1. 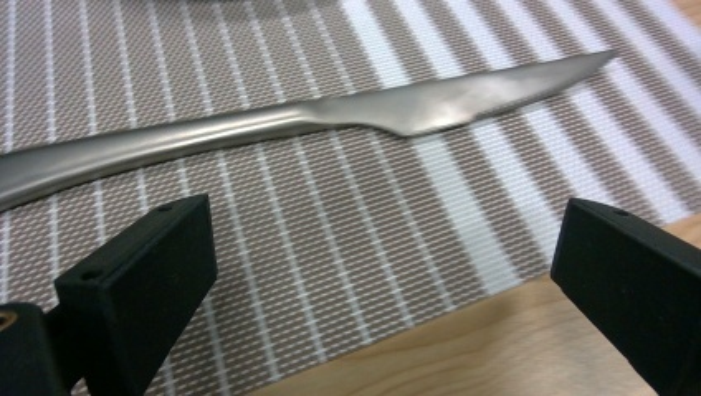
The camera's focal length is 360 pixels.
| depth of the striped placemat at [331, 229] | 11.1 cm |
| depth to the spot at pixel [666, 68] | 14.9 cm |
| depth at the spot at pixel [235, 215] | 11.2 cm |
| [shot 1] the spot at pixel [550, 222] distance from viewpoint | 11.6 cm |
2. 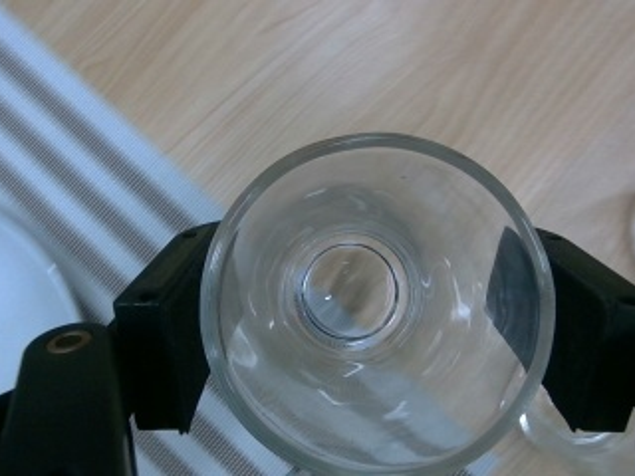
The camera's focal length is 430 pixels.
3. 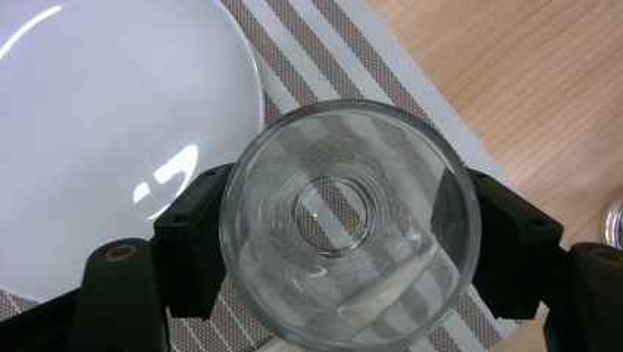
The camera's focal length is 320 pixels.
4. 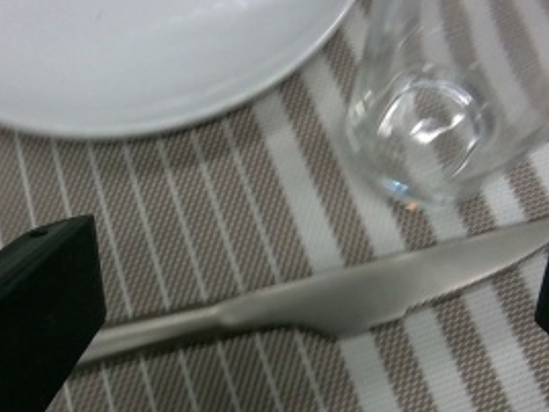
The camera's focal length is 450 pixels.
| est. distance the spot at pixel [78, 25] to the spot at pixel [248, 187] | 9.7 cm |
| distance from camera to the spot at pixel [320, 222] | 15.9 cm |
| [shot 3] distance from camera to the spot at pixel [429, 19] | 19.5 cm |
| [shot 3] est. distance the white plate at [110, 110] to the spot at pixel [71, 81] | 3.2 cm |
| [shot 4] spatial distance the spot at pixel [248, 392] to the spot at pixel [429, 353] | 6.1 cm |
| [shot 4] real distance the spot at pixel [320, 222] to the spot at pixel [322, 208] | 0.5 cm |
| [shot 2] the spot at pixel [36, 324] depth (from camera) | 21.5 cm |
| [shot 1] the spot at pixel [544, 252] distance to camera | 11.2 cm |
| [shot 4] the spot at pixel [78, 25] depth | 18.1 cm |
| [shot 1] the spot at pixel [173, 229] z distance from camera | 7.1 cm |
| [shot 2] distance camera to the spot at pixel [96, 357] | 6.5 cm |
